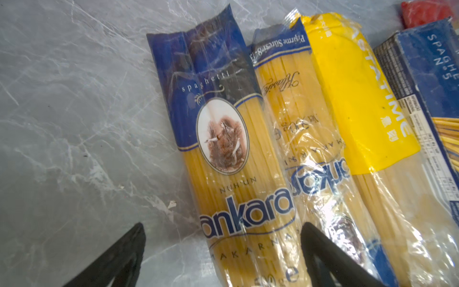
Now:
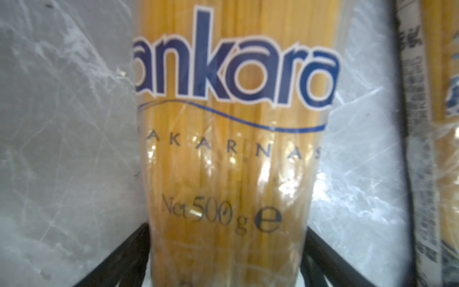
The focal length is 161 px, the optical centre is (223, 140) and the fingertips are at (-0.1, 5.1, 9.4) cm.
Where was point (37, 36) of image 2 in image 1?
[74, 171]
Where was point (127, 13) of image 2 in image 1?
[128, 156]
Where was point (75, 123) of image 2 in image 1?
[86, 220]
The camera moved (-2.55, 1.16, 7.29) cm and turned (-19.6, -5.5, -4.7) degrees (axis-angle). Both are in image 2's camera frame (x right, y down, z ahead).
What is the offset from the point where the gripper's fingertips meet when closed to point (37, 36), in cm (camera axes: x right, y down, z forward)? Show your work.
Same point in image 1: (74, 171)
Lens distortion: small, but non-square pixels can throw off triangulation
Depth by eye ≈ 7.7 cm
Right of the camera ≈ -8.9 cm
Down from the camera ≈ -4.7 cm
Offset = (right, down, depth) − fingertips = (-8.9, -4.7, 7.7) − (-0.1, 5.1, 9.4) = (-8.8, -9.8, -1.7) cm
Between the fingers? no
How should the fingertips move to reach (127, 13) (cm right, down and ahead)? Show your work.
Same point in image 1: (128, 156)
Lens distortion: small, but non-square pixels can throw off triangulation
Depth by eye ≈ 7.6 cm
Right of the camera ≈ -4.5 cm
Down from the camera ≈ -5.6 cm
Offset = (right, down, depth) − fingertips = (-4.5, -5.6, 7.6) − (-0.1, 5.1, 9.4) = (-4.4, -10.7, -1.8) cm
Between the fingers? no
